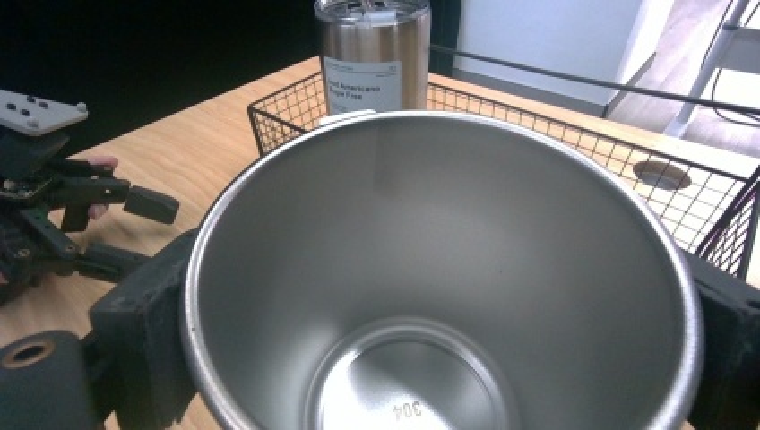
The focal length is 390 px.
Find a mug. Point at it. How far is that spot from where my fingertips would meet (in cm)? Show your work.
Where the fingertips would meet: pixel (410, 237), depth ≈ 11.2 cm
Mug: pixel (440, 269), depth ≈ 11.4 cm
Ahead = object depth - fingertip depth = 11.4 - 11.2 = 0.2 cm
Right of the fingertips ≈ 0.9 cm
Down from the fingertips ≈ 1.0 cm
Total distance = √(ahead² + right² + down²) = √(0.2² + 0.9² + 1.0²) = 1.4 cm
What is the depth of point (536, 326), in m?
0.097
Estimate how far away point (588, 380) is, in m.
0.082
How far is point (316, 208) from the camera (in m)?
0.098
